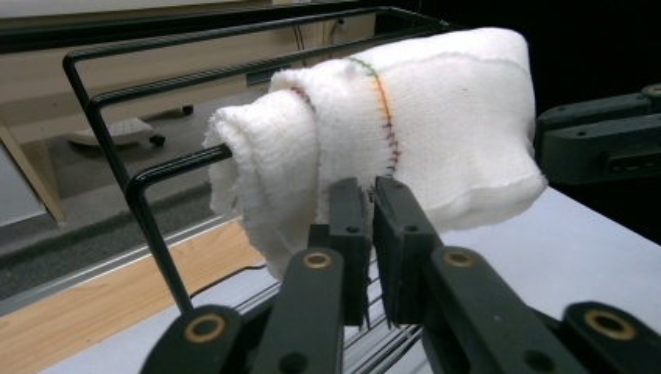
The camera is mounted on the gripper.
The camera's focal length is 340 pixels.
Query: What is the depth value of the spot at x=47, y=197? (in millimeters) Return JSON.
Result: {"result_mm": 1165}
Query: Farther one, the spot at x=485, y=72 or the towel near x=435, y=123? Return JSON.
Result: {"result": "spot at x=485, y=72"}
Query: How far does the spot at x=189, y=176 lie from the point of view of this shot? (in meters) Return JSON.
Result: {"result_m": 1.485}
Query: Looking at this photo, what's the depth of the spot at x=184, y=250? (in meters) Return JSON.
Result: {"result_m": 0.417}
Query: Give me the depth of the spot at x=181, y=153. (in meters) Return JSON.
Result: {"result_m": 1.594}
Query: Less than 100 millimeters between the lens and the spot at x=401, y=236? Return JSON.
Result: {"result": true}
